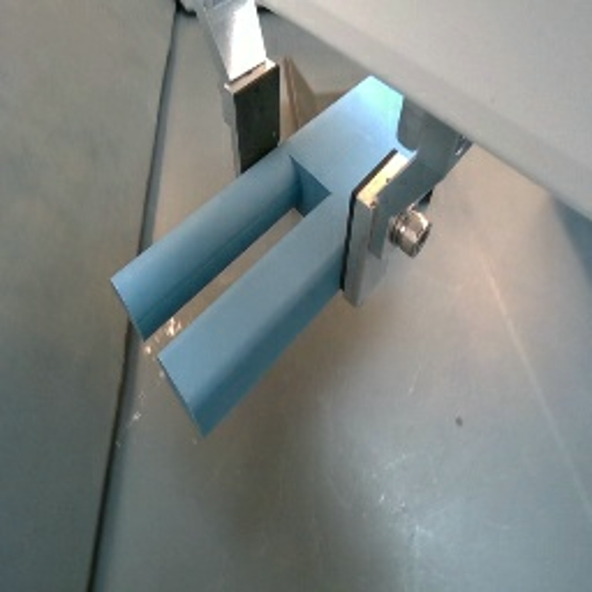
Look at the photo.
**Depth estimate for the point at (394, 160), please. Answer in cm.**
12.1

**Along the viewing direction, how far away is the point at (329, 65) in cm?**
38.7

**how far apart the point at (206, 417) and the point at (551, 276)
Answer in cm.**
25.8

